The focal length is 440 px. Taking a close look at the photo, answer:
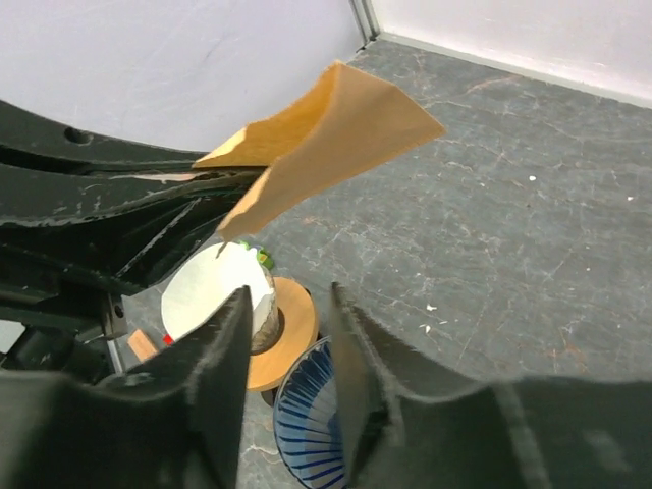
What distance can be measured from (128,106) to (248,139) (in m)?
0.71

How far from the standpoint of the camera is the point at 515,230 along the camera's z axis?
50.2 cm

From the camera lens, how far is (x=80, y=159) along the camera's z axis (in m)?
0.15

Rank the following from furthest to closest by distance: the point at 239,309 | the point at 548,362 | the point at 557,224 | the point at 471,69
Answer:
the point at 471,69 > the point at 557,224 > the point at 548,362 > the point at 239,309

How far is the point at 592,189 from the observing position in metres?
0.50

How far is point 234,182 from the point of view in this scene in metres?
0.18

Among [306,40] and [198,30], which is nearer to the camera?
[198,30]

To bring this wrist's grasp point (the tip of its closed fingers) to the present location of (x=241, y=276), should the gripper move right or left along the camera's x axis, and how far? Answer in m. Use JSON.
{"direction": "left", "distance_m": 0.060}

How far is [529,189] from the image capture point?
52.9cm

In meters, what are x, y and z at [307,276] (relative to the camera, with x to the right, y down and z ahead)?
(-0.025, 0.042, 0.575)

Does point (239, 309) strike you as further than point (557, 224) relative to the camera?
No

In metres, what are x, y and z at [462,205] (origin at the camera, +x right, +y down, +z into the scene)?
(0.165, -0.048, 0.551)

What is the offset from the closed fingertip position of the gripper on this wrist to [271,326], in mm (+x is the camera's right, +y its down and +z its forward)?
(-38, 57, 248)

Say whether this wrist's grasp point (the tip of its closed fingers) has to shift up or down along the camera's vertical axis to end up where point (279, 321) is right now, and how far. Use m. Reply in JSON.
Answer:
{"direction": "down", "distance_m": 0.057}

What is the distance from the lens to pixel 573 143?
21.45 inches

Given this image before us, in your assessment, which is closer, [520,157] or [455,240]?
[455,240]

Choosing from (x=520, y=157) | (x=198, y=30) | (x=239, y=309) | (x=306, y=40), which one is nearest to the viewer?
(x=239, y=309)

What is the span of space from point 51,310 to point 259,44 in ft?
2.55

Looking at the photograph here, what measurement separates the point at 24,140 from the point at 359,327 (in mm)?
123

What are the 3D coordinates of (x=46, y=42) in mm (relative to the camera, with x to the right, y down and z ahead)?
(-423, -306, 633)

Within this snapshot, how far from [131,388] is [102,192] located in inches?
4.07

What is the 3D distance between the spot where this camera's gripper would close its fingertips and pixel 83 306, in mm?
91

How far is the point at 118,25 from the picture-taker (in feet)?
2.22

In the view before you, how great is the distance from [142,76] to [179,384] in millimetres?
791

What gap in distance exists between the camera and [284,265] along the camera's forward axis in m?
0.60

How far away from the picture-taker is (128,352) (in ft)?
2.01

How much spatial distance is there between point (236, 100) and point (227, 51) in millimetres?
92
